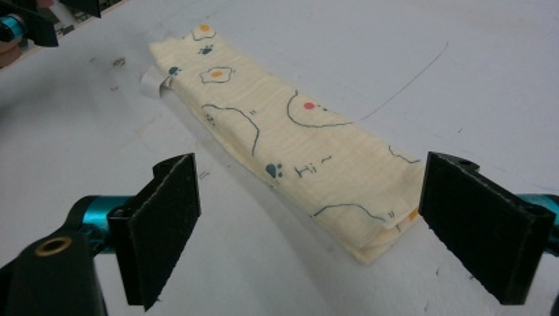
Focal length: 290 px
Can the hand, opened 0.1 m, get around the cloth? True or false?
True.

Report the depth value at the cloth.
Its depth is about 0.167 m.

